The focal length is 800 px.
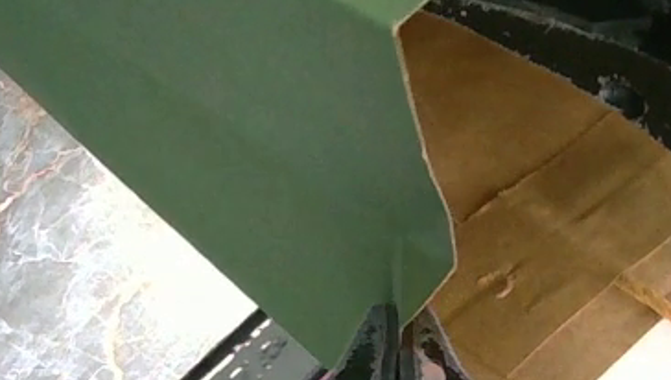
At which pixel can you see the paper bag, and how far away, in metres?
(170, 13), 0.143 metres

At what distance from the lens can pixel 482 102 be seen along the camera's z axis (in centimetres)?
21.7

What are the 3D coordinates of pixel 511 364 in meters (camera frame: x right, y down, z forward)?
(0.040, 0.039, 0.176)

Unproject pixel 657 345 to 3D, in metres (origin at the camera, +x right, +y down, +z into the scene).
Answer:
(0.241, 0.117, 0.574)

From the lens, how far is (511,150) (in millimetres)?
209

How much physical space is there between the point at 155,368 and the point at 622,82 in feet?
0.914

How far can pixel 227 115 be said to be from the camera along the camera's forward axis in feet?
0.487

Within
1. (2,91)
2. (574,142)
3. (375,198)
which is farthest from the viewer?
(2,91)

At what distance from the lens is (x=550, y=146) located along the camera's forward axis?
0.208m

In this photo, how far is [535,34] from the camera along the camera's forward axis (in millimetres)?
152

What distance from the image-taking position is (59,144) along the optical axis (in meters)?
0.341

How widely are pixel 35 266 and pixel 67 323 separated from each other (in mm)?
28

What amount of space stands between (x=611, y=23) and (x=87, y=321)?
27.3cm

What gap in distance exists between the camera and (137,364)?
1.191ft

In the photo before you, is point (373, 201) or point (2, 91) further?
point (2, 91)

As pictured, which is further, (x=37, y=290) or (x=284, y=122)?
(x=37, y=290)

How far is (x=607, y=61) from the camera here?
0.146 meters

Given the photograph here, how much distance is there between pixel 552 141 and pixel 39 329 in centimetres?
23.3
